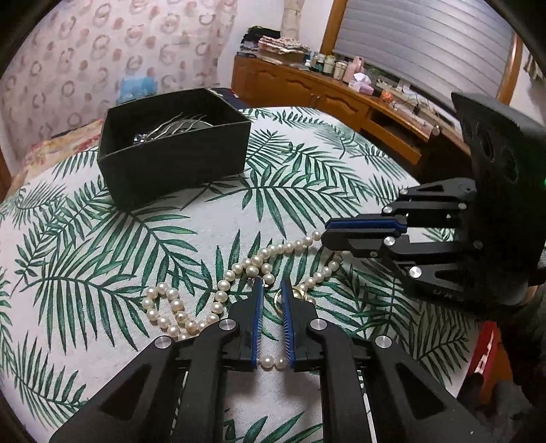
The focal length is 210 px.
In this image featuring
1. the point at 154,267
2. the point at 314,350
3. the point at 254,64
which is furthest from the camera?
the point at 254,64

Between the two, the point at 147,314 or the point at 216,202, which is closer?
the point at 147,314

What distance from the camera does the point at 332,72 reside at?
1.26 m

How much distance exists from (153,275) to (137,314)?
29 mm

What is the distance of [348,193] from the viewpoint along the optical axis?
21.8 cm

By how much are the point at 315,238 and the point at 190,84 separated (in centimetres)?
208.4

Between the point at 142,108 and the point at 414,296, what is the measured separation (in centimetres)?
30.6

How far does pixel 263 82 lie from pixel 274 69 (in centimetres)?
18.7

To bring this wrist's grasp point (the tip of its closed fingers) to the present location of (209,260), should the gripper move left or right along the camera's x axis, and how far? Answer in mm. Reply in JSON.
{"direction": "left", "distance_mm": 43}

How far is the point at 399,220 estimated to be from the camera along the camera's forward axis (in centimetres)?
12.8

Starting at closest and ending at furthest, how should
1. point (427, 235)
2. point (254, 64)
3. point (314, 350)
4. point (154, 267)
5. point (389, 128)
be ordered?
1. point (314, 350)
2. point (154, 267)
3. point (427, 235)
4. point (389, 128)
5. point (254, 64)

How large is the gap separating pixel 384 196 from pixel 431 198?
107 mm

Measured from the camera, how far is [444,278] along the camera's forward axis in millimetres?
84

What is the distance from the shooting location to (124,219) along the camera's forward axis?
0.466 ft

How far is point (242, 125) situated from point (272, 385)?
187 mm

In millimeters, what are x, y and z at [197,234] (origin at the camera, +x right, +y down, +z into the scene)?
(-56, 2, 149)

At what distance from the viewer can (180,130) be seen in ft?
0.61

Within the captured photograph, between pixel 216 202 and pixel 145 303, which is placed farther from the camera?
pixel 216 202

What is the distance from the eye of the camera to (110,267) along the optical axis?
0.12 meters

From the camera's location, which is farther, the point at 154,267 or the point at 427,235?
the point at 427,235

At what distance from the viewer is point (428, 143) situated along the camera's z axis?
1.708 ft

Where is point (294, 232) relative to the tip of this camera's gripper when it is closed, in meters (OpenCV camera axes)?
(0.018, -0.035, 0.038)

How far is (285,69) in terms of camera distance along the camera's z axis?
1228mm

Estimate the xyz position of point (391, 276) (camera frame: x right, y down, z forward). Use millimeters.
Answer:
(104, 40, 161)

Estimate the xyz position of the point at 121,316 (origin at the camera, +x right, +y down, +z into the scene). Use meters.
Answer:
(-0.096, 0.053, 0.100)

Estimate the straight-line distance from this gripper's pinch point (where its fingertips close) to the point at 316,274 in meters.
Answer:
0.04

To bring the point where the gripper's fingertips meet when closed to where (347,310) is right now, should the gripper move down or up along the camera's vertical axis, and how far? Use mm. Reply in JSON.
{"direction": "down", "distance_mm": 21}
